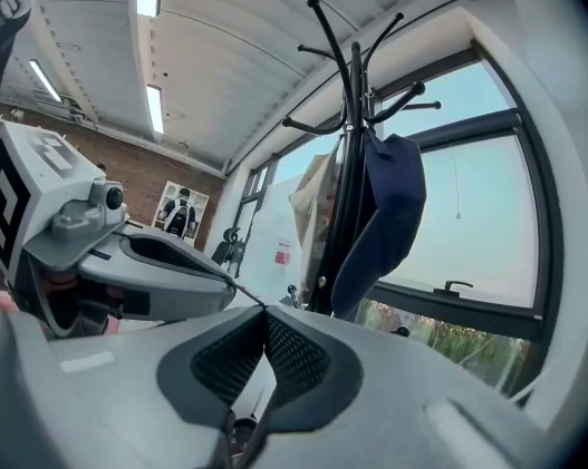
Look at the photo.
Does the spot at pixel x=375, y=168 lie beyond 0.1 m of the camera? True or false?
true

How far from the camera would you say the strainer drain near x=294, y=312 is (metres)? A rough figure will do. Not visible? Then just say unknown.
unknown

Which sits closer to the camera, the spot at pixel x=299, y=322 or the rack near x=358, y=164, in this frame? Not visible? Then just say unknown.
the spot at pixel x=299, y=322

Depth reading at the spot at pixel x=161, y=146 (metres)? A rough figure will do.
2.6 m

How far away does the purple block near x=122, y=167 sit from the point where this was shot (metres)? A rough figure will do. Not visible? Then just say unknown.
unknown

